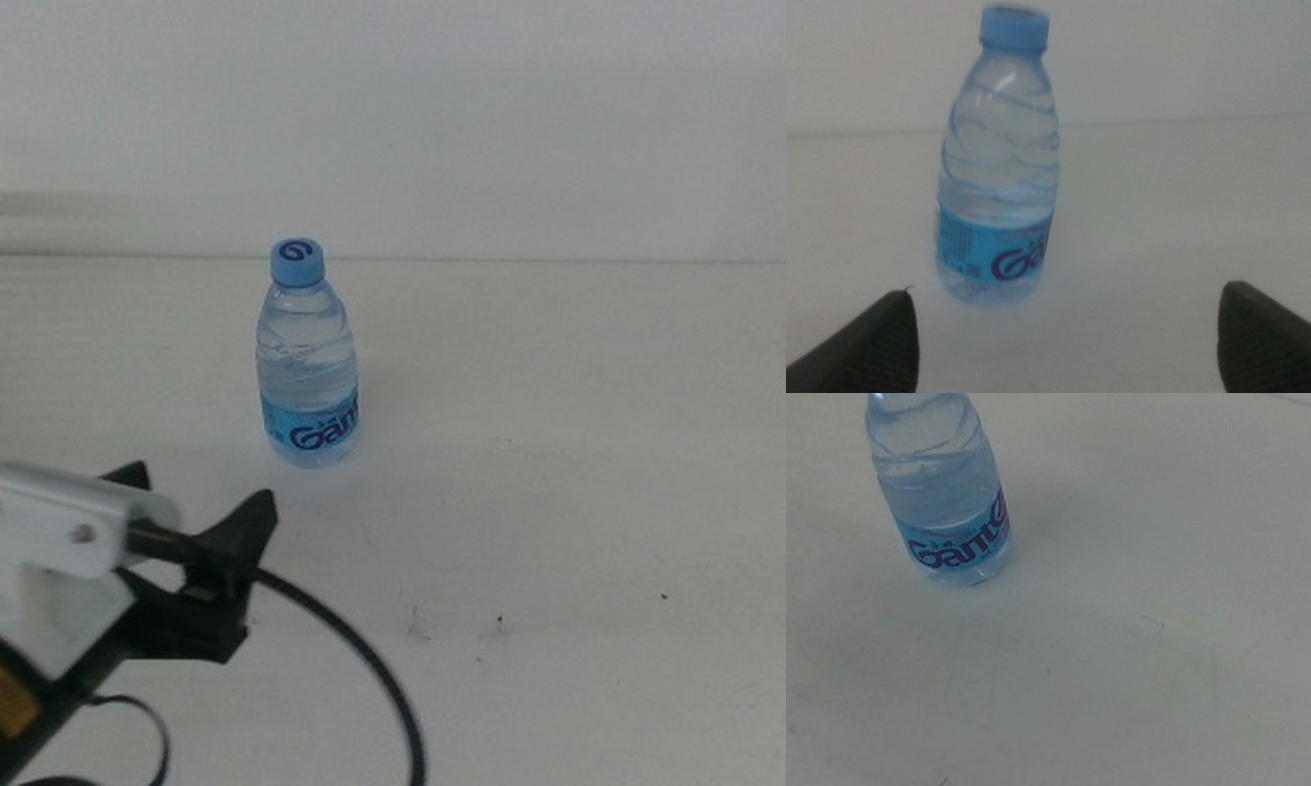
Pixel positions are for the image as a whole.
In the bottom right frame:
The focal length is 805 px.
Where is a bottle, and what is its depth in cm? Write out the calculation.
Position in the image: (940, 474)
Edge pixels: (876, 474), (989, 442)
Apparent size = sqrt((989 - 876)^2 + (474 - 442)^2) = 117 px
Real size: about 6.3 cm
Depth = focal length * real size / apparent size = 805 * 6.3 / 117 = 43.3 cm
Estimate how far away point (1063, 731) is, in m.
0.450
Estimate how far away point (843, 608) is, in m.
0.501
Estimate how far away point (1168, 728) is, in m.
0.451
